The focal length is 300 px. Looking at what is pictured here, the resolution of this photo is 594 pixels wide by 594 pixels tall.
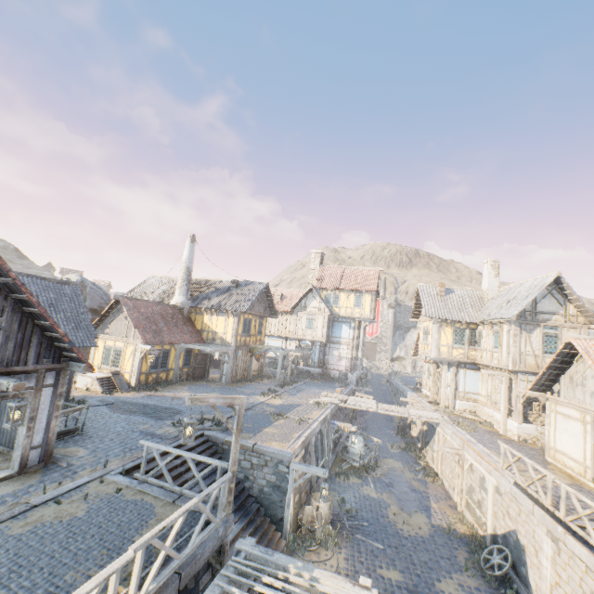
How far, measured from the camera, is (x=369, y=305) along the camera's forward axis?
3184 centimetres

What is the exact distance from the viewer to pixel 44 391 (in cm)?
882

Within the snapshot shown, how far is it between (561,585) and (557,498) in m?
2.77

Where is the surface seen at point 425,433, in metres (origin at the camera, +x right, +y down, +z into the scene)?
(9.64, 10.27, 22.28)

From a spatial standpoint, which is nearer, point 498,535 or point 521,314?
point 498,535

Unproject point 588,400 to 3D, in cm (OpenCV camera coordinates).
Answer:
(1227, 435, 1248)

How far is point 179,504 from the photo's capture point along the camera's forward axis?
25.8ft

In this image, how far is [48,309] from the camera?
1394 centimetres

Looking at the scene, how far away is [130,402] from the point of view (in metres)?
16.2

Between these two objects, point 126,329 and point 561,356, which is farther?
point 126,329

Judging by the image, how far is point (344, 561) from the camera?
429 inches

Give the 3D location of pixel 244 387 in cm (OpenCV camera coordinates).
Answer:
(-411, 709, 2327)

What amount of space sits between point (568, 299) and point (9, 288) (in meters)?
25.8

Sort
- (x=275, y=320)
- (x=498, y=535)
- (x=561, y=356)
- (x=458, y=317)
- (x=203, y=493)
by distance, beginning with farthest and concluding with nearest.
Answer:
(x=275, y=320)
(x=458, y=317)
(x=561, y=356)
(x=498, y=535)
(x=203, y=493)

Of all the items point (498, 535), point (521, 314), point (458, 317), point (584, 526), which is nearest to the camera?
point (584, 526)

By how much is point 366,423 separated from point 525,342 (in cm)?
1591

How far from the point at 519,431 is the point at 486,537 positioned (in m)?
7.17

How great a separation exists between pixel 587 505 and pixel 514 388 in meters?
8.42

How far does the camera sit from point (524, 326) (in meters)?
18.0

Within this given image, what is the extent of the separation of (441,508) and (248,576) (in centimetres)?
1283

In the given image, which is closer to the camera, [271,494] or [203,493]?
[203,493]

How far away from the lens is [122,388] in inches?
719

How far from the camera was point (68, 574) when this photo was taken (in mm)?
5461
